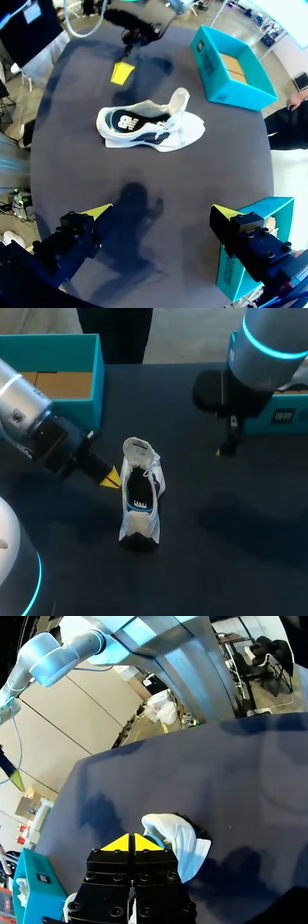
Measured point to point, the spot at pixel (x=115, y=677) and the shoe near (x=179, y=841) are 3.05 m apart.
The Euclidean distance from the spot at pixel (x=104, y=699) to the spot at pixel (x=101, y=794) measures 2.38 m.
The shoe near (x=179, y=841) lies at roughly 0.17 m from the camera.
